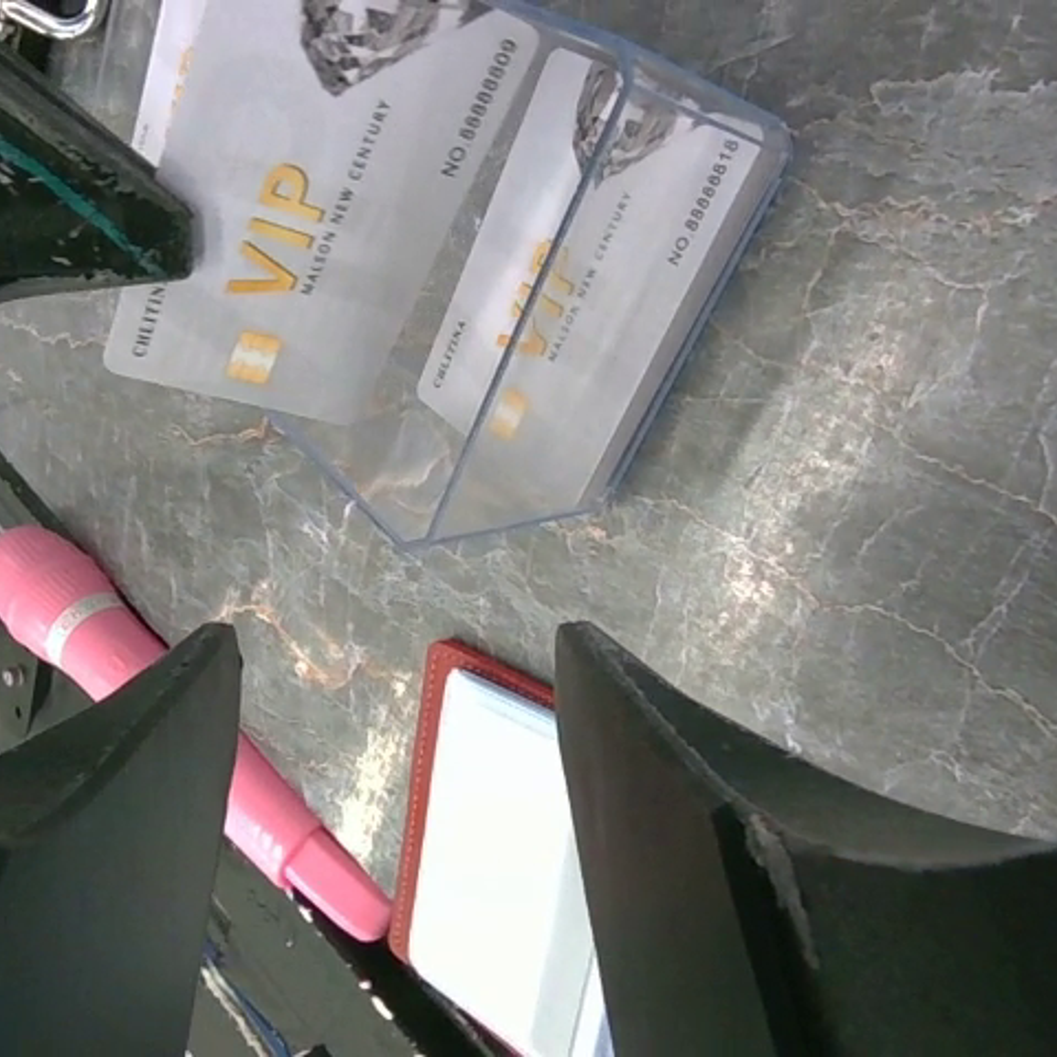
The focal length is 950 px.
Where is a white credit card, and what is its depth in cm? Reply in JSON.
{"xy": [349, 93], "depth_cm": 16.5}
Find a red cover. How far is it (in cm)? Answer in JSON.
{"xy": [452, 655], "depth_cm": 25.8}
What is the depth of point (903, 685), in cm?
18.1
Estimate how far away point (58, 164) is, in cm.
14.9
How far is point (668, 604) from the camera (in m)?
0.215
